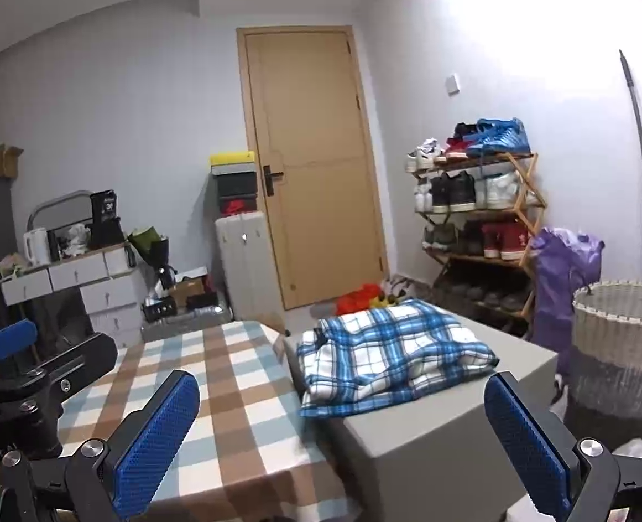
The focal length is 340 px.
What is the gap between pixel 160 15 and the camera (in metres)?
1.790

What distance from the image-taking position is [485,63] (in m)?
1.243

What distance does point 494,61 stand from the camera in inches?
46.93

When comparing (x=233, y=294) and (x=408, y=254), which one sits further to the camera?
(x=408, y=254)

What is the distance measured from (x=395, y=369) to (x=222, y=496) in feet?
0.930

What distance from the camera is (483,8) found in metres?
1.118

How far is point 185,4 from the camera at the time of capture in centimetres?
182.8

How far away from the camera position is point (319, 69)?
86.10 inches

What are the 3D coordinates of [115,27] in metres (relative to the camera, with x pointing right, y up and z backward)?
(-1.521, 1.693, -1.696)

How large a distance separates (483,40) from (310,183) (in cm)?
144.0

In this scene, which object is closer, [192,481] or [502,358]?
[192,481]

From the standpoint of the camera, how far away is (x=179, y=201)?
205.3cm

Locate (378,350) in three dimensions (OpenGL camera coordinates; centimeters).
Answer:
(8.4, -13.3, -48.9)

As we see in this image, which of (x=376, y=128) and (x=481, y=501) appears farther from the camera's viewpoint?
(x=376, y=128)

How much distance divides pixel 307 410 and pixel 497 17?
1631 millimetres

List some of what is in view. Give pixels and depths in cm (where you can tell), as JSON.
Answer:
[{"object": "woven laundry basket", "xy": [637, 349]}, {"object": "grey box-shaped stool", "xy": [433, 460], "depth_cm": 34.6}, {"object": "checked cloth", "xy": [222, 388], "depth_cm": 60.2}]

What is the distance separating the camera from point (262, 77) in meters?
2.089

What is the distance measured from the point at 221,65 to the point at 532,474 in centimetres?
249.6
